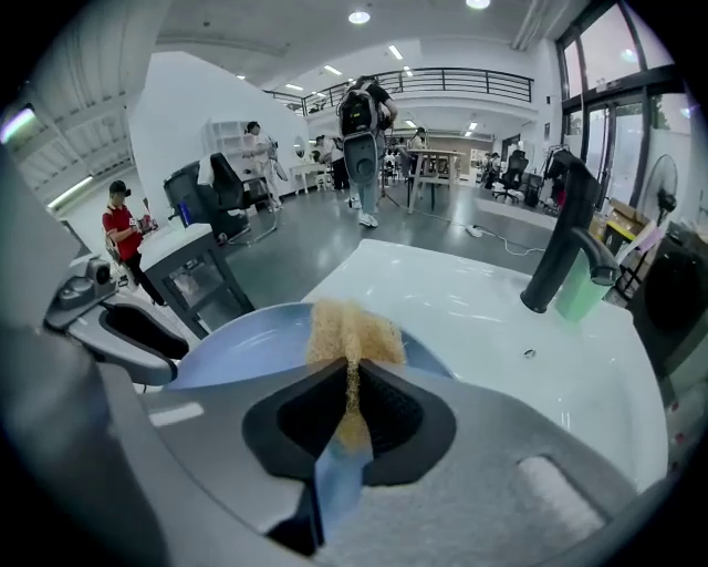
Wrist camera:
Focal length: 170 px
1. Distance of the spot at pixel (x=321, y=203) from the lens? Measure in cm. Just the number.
268.9
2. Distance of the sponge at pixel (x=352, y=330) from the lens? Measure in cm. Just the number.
11.0
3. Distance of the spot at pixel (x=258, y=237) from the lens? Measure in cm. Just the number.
175.7
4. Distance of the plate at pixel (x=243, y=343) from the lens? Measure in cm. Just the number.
13.1
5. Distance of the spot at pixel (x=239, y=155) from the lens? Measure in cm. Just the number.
215.6
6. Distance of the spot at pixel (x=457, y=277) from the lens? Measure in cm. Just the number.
21.9
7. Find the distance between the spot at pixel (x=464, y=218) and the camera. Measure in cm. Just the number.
166.3
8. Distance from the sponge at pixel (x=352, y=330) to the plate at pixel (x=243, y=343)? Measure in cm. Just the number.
10.6
